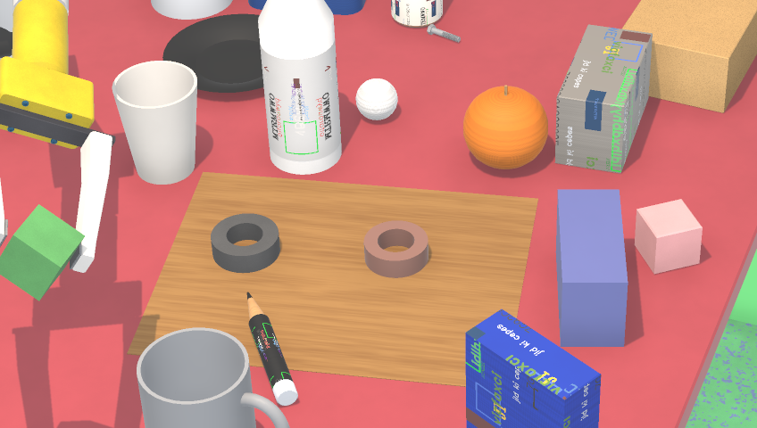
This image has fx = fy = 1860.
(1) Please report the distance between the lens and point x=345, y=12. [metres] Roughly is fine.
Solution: About 1.9 m.
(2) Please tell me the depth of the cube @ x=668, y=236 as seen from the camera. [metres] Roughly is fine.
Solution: Around 1.6 m.
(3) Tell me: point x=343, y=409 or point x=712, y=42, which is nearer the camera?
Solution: The nearer one is point x=343, y=409.
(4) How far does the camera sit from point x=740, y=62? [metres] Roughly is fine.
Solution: Roughly 1.8 m.
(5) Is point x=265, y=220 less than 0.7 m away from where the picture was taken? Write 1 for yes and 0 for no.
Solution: 0
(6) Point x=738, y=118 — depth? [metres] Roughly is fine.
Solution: Looks like 1.8 m.
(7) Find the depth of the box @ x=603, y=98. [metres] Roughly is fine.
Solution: Estimated at 1.7 m.
